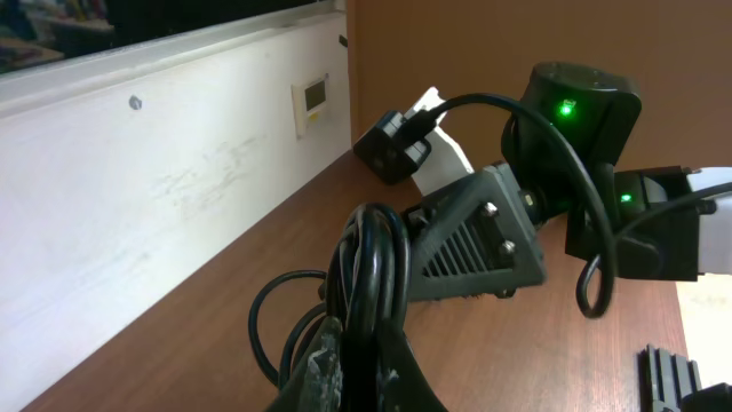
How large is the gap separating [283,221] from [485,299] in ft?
1.499

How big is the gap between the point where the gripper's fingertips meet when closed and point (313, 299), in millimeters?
584

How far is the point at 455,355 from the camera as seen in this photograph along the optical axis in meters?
0.569

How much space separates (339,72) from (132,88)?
0.535 m

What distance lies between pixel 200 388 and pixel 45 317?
0.741 ft

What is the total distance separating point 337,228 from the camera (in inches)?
32.15

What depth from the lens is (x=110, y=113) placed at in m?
0.495

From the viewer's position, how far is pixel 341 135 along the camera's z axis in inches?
41.14

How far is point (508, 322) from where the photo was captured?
0.618 m

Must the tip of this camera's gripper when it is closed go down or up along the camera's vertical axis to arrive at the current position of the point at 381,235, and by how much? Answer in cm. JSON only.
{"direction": "up", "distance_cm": 2.7}

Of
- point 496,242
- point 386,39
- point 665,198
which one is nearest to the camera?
point 496,242

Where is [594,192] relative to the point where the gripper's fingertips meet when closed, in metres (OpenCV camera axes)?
(0.139, -0.042, 0.129)

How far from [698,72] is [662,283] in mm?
384

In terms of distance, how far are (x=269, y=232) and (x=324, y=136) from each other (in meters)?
0.307

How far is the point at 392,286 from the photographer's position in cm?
9.3

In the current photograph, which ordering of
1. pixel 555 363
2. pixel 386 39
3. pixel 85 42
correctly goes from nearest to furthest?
pixel 85 42, pixel 555 363, pixel 386 39

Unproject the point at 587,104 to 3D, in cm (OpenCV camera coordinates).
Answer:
(13.6, -6.3, 22.8)

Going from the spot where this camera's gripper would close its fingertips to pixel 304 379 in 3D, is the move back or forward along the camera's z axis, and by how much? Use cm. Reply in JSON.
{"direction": "back", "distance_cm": 3.2}

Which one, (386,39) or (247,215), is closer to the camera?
(247,215)

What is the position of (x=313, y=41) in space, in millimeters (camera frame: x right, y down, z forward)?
(-118, -369, 828)

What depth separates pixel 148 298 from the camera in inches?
24.75

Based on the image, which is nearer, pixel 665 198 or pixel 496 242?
pixel 496 242

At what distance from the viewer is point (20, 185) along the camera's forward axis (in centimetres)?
43.0

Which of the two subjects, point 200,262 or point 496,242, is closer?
point 496,242

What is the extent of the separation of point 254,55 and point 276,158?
0.222 meters

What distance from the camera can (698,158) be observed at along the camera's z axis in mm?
712

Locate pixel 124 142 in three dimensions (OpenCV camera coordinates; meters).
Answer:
(-0.344, -0.091, 0.522)
